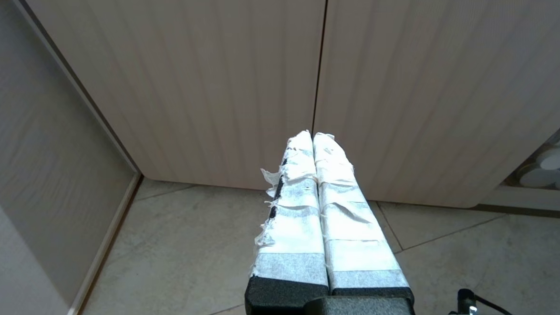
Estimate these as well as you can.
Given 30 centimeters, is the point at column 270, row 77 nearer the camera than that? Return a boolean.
False
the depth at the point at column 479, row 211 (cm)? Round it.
I'd estimate 81 centimeters.
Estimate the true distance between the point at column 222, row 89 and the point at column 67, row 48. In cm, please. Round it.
The distance is about 25 centimeters.
